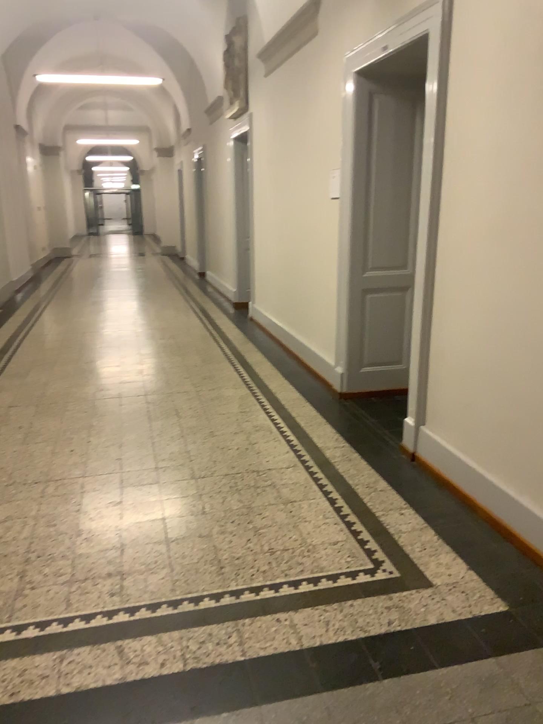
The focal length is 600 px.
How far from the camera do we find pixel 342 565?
8.23 ft

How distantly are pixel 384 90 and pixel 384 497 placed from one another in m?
2.81

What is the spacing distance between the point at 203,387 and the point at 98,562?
93.2 inches

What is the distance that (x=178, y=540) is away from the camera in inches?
107

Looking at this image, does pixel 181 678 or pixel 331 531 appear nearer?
pixel 181 678

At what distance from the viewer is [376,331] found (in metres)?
4.62

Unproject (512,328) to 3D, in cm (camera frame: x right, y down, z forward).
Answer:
(108, -12, 268)

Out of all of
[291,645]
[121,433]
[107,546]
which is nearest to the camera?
[291,645]

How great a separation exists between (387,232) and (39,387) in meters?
3.03

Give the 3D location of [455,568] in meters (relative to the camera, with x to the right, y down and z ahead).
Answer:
(0.76, 0.88, 2.47)

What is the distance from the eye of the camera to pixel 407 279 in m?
4.64

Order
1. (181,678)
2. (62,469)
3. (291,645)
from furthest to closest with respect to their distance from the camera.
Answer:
(62,469) → (291,645) → (181,678)

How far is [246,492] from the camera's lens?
317 centimetres

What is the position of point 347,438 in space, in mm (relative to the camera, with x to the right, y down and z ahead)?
(500, 544, 3861)

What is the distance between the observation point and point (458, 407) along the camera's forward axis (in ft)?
10.5

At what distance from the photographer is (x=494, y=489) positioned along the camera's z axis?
2.81 m

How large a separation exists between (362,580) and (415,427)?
1.33m

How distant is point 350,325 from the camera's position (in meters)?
4.51

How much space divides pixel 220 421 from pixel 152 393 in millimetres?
809

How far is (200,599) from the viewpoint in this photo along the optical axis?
2.31 meters

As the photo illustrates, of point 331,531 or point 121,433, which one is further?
point 121,433

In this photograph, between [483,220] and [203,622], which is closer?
[203,622]

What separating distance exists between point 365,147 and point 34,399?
3.10 metres
